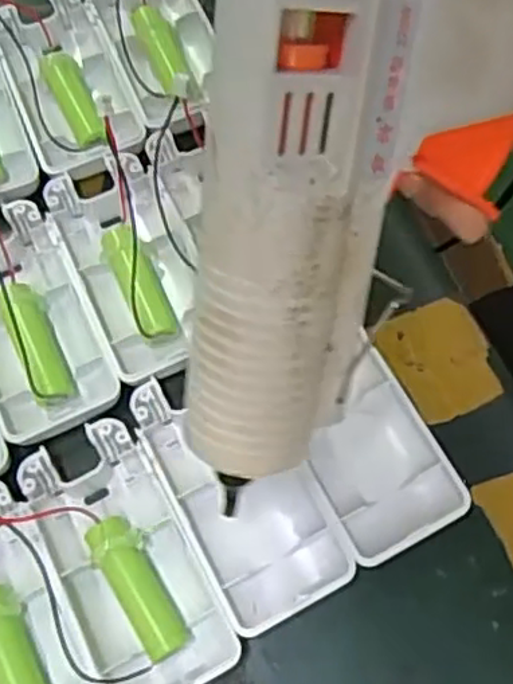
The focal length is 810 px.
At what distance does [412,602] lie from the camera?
278 mm

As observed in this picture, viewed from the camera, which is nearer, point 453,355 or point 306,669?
point 306,669

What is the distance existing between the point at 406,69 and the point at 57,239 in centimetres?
16.4

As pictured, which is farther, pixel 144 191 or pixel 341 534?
pixel 144 191

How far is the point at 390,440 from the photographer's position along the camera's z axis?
293mm

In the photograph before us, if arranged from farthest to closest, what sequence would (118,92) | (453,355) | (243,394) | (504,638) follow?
1. (118,92)
2. (453,355)
3. (504,638)
4. (243,394)

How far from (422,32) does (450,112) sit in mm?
27

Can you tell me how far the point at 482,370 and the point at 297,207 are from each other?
0.13 metres

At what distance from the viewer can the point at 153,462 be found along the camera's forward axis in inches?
11.19

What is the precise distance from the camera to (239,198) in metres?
0.20

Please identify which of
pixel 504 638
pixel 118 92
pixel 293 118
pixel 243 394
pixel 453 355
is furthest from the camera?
pixel 118 92

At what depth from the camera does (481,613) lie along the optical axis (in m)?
0.27

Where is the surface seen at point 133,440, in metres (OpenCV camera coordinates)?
(-0.044, 0.035, 0.289)

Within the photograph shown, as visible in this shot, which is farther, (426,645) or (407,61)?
(426,645)

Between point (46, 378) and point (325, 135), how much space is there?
0.15 m

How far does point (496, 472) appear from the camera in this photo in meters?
0.29

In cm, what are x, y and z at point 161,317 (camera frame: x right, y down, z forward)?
(-3.5, -0.9, 30.4)

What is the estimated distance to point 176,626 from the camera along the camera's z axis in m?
0.27

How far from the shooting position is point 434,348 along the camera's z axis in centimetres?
30.6

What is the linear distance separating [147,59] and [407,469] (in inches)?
8.20

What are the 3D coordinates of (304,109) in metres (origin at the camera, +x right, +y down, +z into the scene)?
(0.012, -0.056, 0.194)

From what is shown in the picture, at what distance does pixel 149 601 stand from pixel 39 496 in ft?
0.18

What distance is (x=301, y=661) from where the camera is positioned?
273 millimetres
